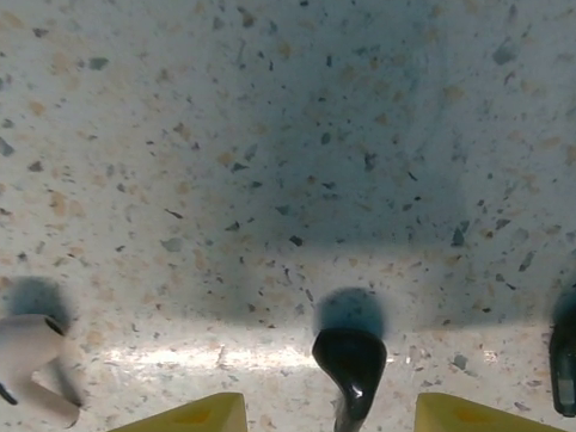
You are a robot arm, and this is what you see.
**What distance is the black earbud at <351, 363> from the camera at (millimeters)? No need to be exact. Leave out the unit.**
98

**For this image, determine the depth of the point at <558, 59>. [millimeters] No need to be exact. Leave out the unit.**
85

**At what distance from the camera does the point at <56, 333> appear (millimeters)? No need to be exact. Leave out the unit.**
109

**Where along the depth axis is the point at <178, 276>, counting from the camera (millimeters)? No need to be exact. Leave out the unit.**
107

**For the log: distance between the black earbud at <351, 363> and the point at <56, 333> (millimeters)? No need to be exact. Leave out the unit.**
68

